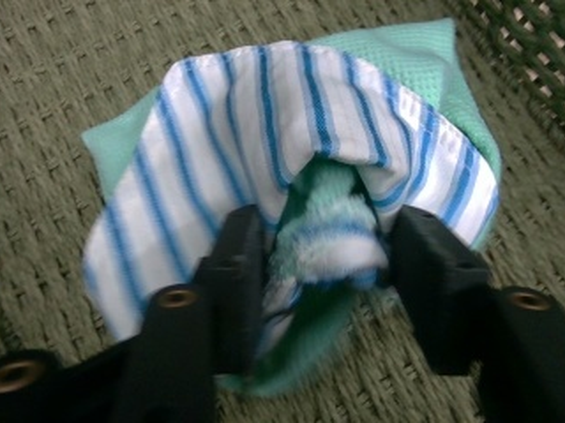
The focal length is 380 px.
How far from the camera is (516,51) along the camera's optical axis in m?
0.169

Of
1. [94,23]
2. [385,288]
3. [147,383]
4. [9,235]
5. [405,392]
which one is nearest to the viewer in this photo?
[147,383]

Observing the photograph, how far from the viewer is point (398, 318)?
0.156 m

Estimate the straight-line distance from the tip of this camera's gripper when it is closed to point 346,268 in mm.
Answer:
23

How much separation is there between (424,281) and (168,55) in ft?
0.555

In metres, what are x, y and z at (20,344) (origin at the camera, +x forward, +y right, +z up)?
(0.161, -0.109, -0.055)

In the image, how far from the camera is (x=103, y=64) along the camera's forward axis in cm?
19.2

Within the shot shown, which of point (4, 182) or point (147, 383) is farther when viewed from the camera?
point (4, 182)

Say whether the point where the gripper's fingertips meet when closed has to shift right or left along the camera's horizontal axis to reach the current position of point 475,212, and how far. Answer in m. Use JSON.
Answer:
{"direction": "right", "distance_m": 0.044}

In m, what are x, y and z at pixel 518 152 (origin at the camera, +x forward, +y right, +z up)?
(0.171, 0.108, 0.027)

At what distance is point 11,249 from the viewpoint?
0.559ft

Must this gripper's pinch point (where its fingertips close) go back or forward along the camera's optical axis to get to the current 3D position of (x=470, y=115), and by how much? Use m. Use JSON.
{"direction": "forward", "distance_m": 0.020}

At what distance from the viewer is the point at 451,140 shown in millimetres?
109

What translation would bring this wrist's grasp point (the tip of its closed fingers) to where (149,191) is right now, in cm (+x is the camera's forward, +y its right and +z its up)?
(0.8, -5.5, 1.3)

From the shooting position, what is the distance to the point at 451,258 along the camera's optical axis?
74 millimetres

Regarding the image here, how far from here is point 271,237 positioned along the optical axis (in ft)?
0.328

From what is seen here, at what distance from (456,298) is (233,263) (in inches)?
1.69

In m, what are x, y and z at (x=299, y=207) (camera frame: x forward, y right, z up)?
(0.099, 0.004, 0.001)

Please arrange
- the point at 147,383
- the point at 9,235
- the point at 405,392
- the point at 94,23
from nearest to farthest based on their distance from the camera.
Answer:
the point at 147,383 < the point at 405,392 < the point at 9,235 < the point at 94,23

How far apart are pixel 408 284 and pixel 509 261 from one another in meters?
0.100

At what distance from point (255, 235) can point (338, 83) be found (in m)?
0.046

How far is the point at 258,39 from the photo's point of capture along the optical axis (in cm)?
19.0

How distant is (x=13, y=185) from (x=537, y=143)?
242mm

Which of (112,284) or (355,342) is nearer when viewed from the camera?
(112,284)

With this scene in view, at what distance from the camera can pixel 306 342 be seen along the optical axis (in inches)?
4.47

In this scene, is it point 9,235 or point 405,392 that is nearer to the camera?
point 405,392

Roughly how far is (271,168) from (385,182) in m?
0.029
